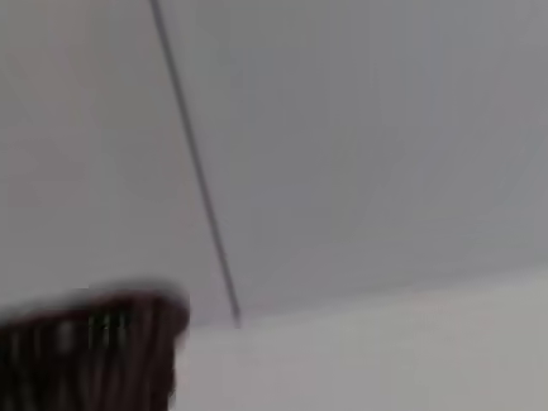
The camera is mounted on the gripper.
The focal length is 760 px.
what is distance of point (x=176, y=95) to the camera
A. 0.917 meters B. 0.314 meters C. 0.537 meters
C
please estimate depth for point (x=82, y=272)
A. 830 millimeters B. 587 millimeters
B
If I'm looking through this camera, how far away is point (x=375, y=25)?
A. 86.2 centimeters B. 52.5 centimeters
B
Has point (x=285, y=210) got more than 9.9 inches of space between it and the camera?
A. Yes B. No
A
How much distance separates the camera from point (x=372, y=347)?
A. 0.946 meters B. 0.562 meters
B
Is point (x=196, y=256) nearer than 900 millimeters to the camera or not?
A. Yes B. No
A
